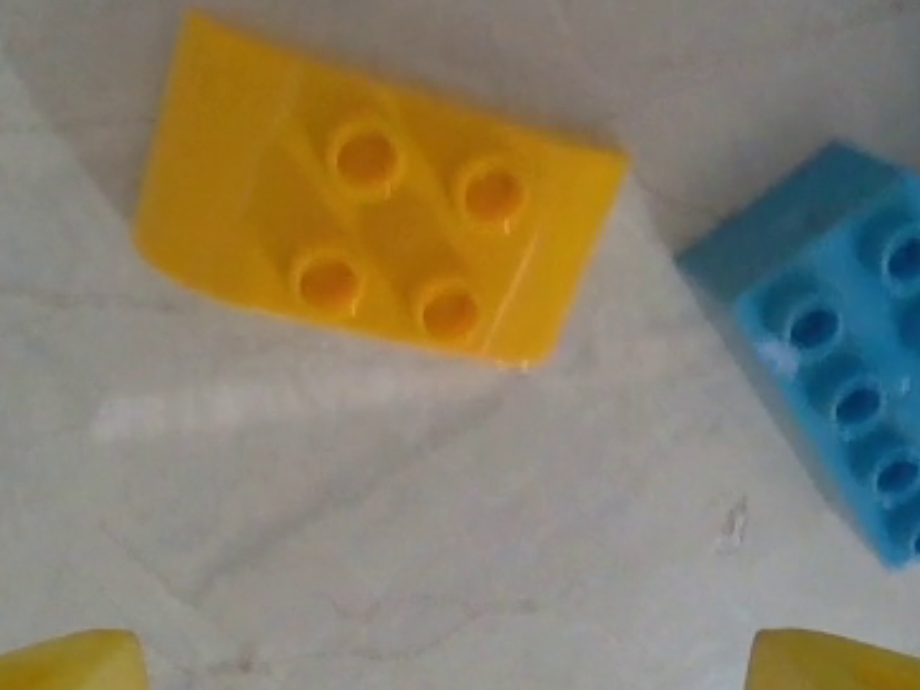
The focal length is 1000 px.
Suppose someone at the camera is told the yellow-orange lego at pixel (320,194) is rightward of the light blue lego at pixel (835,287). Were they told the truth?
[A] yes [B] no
[B]
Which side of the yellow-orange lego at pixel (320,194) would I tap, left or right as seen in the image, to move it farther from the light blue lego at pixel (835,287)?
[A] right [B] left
[A]
